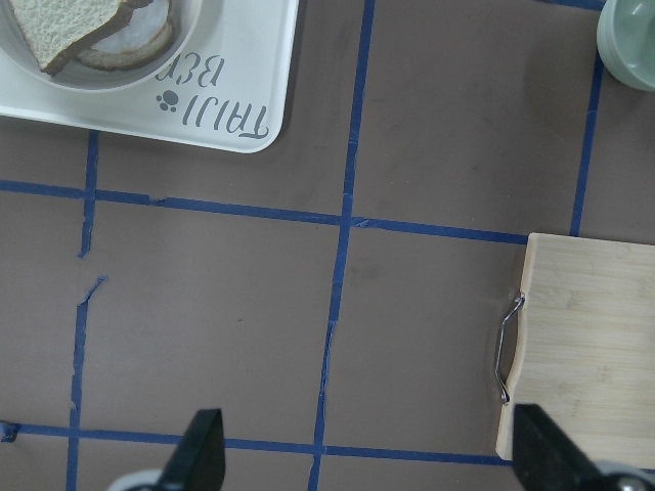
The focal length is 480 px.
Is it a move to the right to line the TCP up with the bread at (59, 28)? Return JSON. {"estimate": false}
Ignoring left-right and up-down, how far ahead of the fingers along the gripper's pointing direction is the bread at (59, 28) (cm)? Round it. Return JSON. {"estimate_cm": 27}
